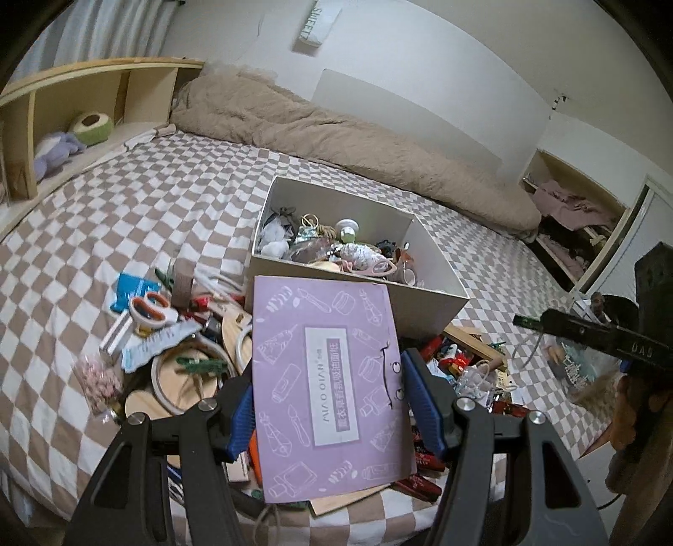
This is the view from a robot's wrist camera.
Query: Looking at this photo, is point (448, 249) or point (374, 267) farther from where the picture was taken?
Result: point (448, 249)
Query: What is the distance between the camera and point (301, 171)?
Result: 31.6 in
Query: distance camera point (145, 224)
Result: 14.6 in
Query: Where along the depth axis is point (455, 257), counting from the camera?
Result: 28.6 in
